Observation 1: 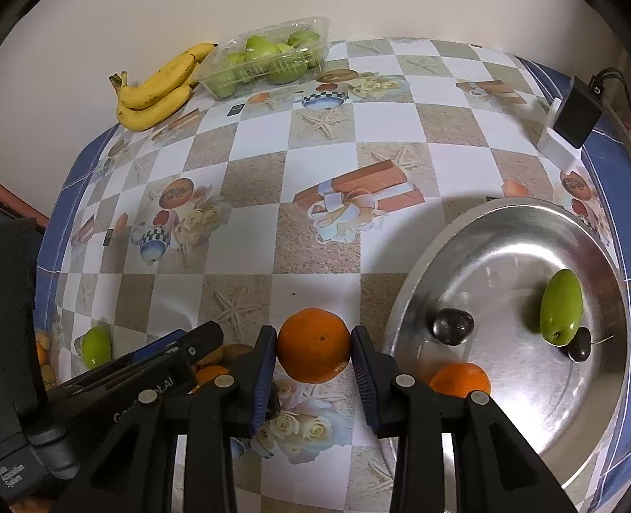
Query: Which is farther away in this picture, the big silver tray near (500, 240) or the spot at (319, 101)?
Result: spot at (319, 101)
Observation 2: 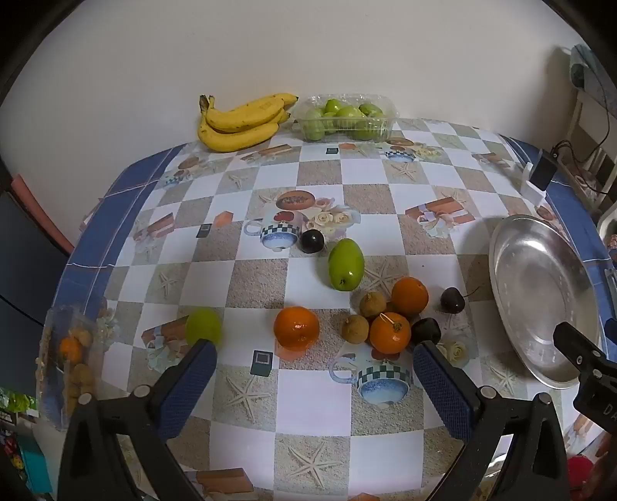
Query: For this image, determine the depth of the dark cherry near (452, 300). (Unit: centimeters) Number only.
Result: 20.3
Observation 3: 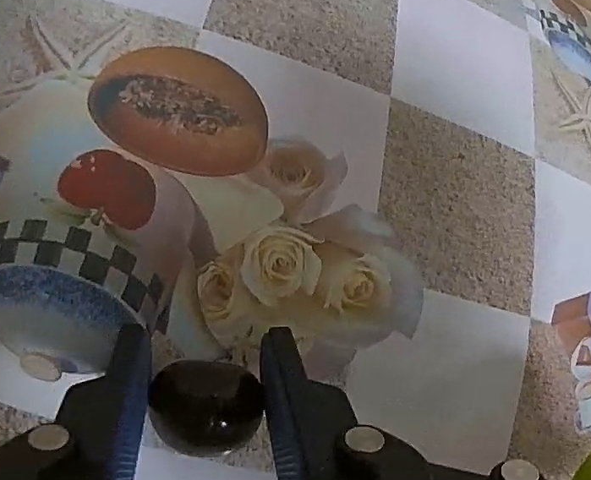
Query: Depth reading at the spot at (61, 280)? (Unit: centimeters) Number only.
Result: 12.4
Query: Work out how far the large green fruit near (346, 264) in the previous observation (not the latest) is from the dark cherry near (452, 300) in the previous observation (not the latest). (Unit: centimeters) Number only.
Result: 11.3
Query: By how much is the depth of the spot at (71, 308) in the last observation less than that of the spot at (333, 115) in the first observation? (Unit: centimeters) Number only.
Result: 11.6
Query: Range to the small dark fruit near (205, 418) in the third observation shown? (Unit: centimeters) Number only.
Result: 10.9
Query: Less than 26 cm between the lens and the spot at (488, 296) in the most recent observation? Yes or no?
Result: Yes
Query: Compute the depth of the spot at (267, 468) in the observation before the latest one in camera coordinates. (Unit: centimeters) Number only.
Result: 15.8
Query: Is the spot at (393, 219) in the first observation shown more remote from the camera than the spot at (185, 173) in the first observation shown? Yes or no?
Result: No
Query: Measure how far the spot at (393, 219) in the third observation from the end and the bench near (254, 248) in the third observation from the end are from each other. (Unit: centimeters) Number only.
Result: 11.4
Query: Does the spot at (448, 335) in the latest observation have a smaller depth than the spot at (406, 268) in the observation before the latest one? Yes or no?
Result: Yes
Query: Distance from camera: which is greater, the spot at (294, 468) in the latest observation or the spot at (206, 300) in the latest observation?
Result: spot at (206, 300) in the latest observation
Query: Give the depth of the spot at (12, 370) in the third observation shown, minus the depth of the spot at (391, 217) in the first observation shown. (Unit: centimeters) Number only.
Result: -7.5
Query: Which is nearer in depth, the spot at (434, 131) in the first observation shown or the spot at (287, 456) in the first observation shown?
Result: spot at (287, 456) in the first observation shown
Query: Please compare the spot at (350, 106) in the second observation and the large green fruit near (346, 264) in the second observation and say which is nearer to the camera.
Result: large green fruit near (346, 264) in the second observation
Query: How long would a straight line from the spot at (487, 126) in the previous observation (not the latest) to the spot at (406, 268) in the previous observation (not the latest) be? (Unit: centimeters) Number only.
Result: 51.8
